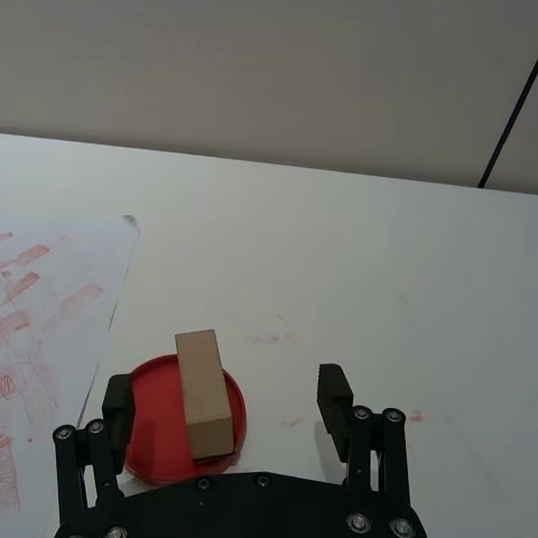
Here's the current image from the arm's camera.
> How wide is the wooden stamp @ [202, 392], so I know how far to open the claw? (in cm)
1.8
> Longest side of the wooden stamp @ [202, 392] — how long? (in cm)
5.4
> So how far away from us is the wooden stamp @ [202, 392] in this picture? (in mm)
179
